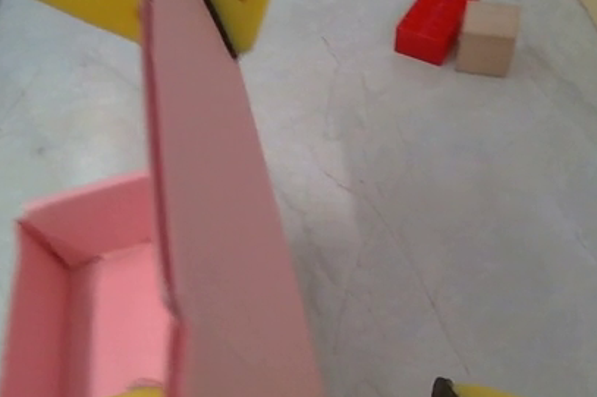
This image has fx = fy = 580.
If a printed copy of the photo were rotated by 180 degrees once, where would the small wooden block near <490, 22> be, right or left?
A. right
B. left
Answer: B. left
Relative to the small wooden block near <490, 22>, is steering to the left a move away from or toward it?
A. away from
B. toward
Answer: A. away from
